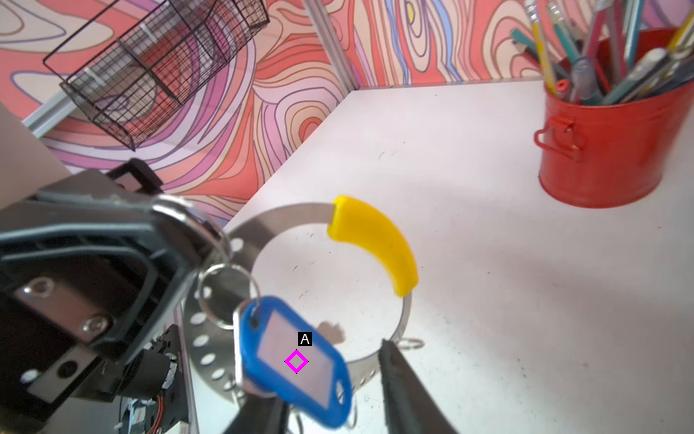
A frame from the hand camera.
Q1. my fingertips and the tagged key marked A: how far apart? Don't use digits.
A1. One inch

